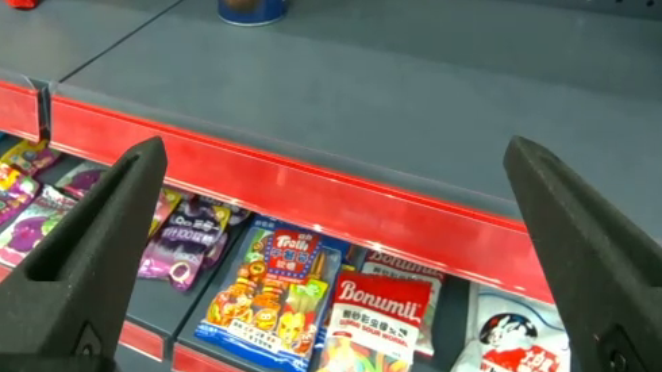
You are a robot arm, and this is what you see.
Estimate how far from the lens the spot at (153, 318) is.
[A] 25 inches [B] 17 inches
A
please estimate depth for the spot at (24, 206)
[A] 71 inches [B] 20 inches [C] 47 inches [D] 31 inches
D
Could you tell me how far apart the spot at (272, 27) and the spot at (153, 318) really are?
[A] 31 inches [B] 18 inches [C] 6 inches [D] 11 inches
B
